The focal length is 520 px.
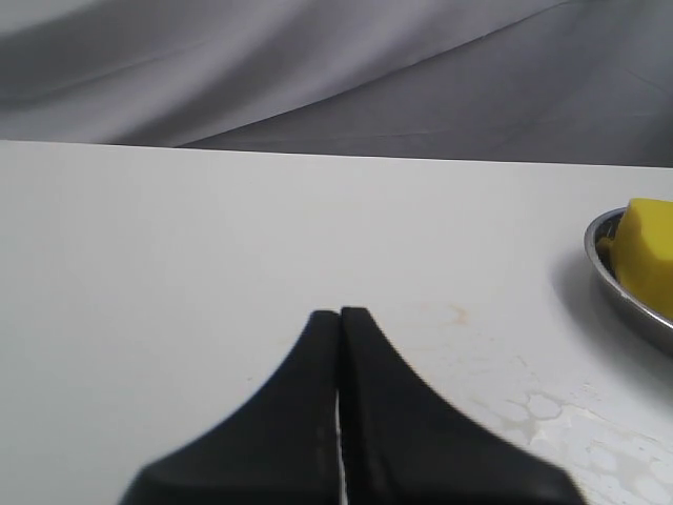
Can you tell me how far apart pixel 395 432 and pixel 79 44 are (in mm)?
1315

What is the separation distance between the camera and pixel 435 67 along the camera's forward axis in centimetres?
114.8

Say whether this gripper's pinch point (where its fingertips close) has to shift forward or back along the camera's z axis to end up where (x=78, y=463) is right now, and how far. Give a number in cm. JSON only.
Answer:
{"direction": "forward", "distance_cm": 18.0}

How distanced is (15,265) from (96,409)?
0.633ft

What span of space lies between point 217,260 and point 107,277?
92 mm

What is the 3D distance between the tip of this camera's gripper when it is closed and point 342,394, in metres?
0.018

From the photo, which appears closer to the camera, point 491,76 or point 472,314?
point 472,314

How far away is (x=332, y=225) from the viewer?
532 mm

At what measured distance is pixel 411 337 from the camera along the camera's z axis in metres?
0.398

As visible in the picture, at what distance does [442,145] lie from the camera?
1.247 meters

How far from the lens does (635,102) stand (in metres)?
1.190

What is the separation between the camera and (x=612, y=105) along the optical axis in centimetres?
119.4

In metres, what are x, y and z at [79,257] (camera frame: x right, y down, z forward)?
(-0.229, 0.025, 0.468)

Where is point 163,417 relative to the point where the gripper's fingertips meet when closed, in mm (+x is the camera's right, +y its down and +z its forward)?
(-109, 86, 209)

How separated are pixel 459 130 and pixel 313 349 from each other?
3.935 ft

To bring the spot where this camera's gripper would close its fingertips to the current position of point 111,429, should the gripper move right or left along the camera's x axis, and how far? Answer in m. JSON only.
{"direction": "left", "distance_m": 0.138}

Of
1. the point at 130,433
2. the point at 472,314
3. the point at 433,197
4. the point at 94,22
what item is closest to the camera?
the point at 130,433

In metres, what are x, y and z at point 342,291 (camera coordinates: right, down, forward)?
(0.007, 0.054, 0.441)

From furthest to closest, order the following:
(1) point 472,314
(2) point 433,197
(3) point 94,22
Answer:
(3) point 94,22
(2) point 433,197
(1) point 472,314

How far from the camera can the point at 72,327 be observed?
0.393m

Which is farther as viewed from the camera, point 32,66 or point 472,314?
point 32,66

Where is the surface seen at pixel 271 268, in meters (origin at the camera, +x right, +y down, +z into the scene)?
(-0.056, 0.036, 0.465)

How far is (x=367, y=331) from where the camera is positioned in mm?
102

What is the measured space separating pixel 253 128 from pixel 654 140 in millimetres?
949

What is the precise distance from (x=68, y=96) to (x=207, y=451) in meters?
1.363

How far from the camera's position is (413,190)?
0.611 m

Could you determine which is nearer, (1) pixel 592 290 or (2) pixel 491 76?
(1) pixel 592 290
